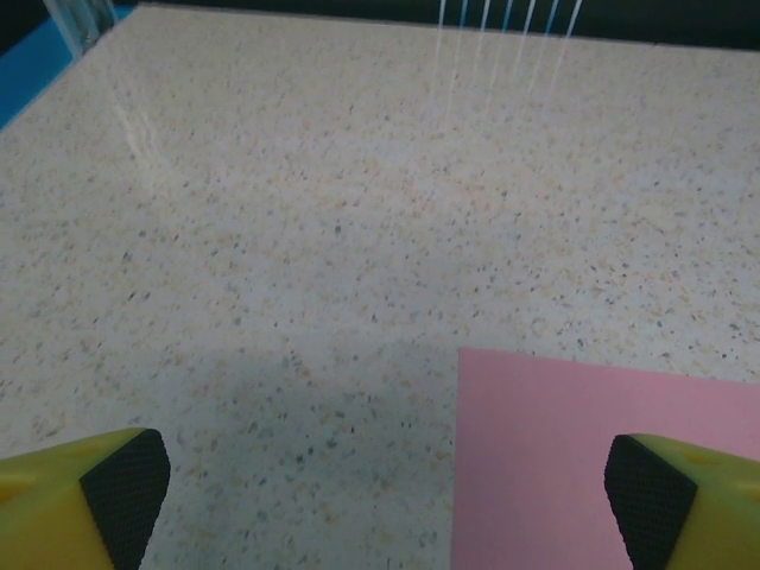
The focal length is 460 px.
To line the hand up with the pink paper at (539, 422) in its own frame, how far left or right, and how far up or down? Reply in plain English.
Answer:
In the gripper frame, pointing the fingers straight at the pink paper at (539, 422) calls for a shift of 0.059 meters to the right and 0.055 meters down.
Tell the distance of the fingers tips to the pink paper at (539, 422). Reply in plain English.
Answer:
The distance separating the pink paper at (539, 422) from the fingertips is 0.105 meters.
